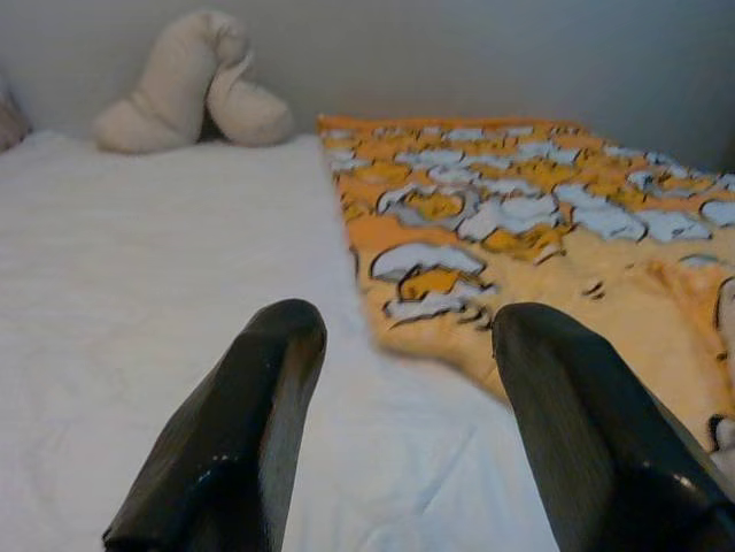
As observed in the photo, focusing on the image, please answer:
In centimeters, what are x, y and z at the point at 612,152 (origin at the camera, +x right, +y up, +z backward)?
(55.1, 28.5, -105.8)

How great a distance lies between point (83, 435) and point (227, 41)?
96.9cm

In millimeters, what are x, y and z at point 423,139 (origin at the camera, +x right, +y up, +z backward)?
(129, 343, -1165)

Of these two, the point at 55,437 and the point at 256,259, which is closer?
the point at 55,437

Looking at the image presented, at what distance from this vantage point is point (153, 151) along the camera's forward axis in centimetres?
106.4

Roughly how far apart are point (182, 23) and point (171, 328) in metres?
0.87

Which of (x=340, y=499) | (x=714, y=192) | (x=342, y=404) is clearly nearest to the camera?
(x=340, y=499)

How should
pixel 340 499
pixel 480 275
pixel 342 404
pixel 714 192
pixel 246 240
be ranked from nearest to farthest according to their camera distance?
pixel 340 499 → pixel 342 404 → pixel 480 275 → pixel 246 240 → pixel 714 192

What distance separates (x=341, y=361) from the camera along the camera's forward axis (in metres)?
0.43

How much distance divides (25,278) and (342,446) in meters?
0.46

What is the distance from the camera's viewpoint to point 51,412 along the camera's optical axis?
366mm

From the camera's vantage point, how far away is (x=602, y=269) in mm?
558

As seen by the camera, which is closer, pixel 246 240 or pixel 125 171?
pixel 246 240

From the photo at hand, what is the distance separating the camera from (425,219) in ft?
2.32

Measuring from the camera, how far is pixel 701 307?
434 millimetres

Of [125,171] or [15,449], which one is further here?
[125,171]

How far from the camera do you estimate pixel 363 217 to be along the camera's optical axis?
2.336 feet

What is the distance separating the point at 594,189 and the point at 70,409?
832 millimetres

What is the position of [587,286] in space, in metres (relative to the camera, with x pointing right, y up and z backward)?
(0.230, -0.010, -0.495)

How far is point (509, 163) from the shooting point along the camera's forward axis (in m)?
0.99

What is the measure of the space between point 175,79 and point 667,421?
1194 millimetres

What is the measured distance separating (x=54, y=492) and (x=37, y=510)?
0.01 m

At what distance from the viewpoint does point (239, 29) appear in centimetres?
106.0
